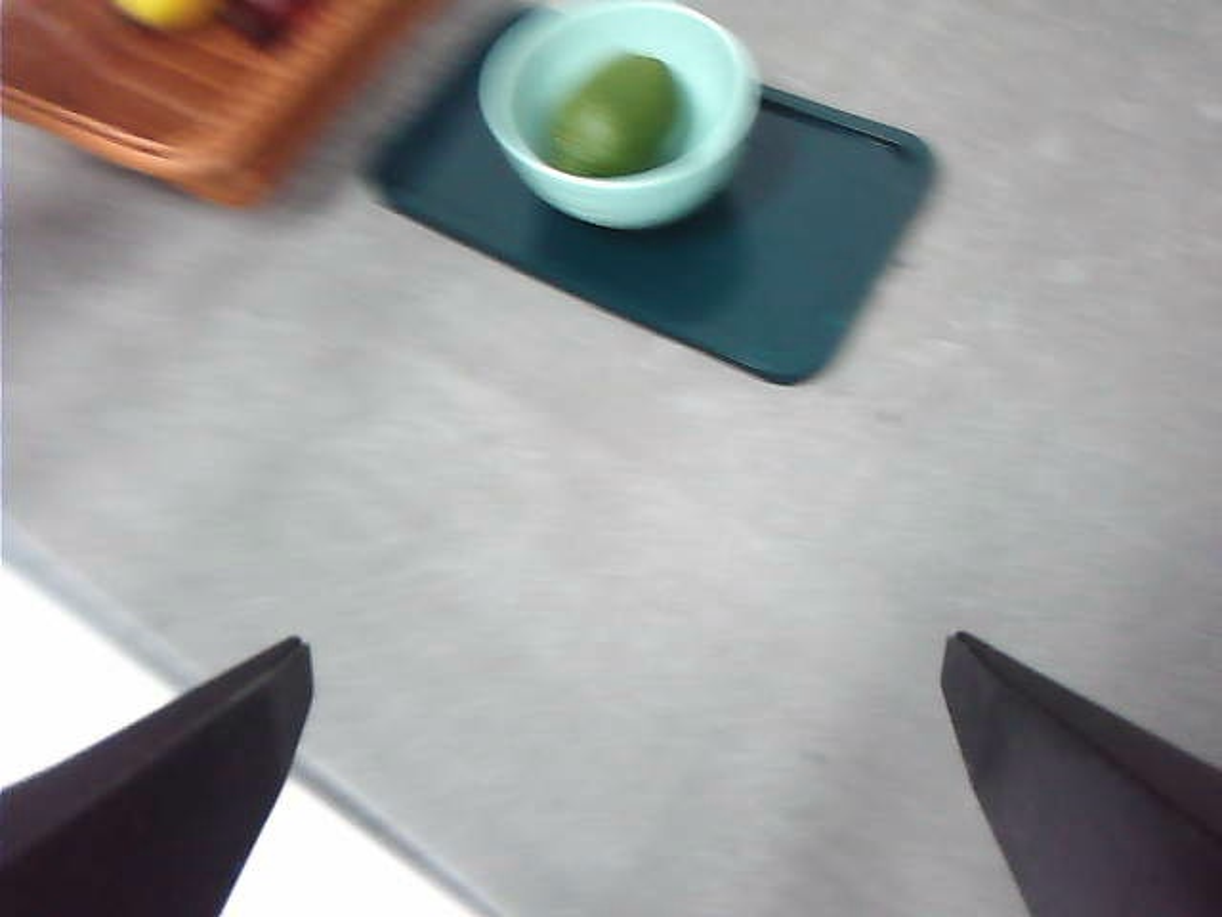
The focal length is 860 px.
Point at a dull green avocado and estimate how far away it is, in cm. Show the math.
Position in the image: (613, 125)
Opposite edges: (559, 107), (672, 126)
Apparent size = √((672 − 559)² + (126 − 107)²) = 115 px
True size ≈ 5.3 cm
Depth = focal length × true size ÷ apparent size = 860 × 5.3 ÷ 115 = 39.6 cm
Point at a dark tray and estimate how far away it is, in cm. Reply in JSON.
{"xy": [760, 277], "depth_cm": 41.6}
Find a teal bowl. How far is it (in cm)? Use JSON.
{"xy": [554, 48], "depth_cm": 42.0}
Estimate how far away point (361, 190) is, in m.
0.465
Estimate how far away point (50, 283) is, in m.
0.451
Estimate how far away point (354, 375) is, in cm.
41.1
